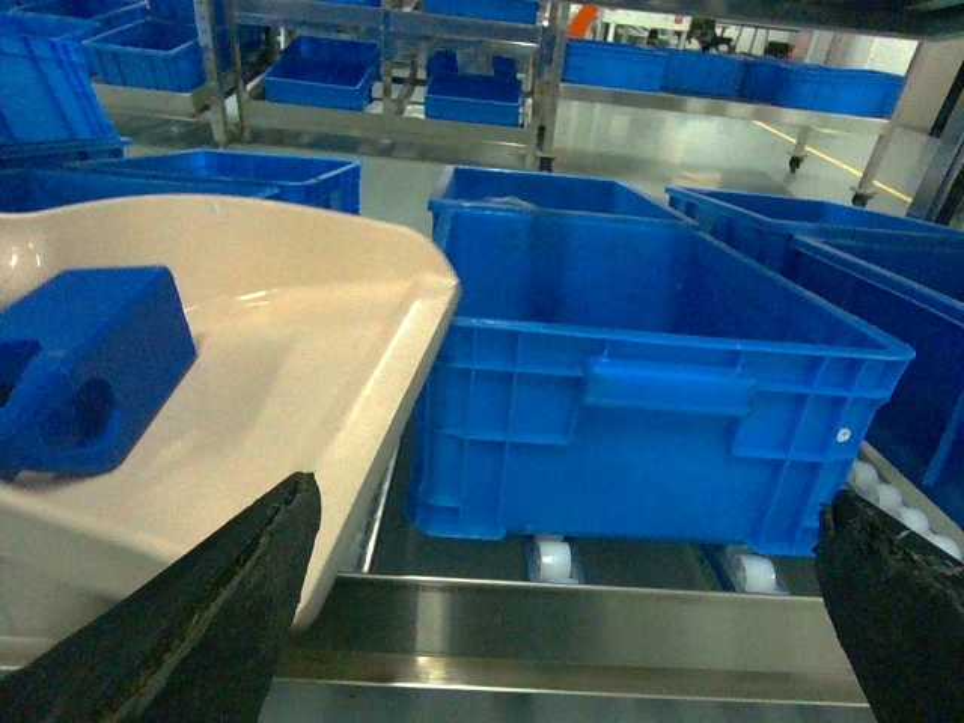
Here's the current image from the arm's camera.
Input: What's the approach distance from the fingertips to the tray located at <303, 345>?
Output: 19.1 cm ahead.
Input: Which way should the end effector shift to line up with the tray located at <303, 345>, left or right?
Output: I'd say left.
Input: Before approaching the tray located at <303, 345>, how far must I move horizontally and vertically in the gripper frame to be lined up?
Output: Go 10.7 cm left and 6.9 cm down.
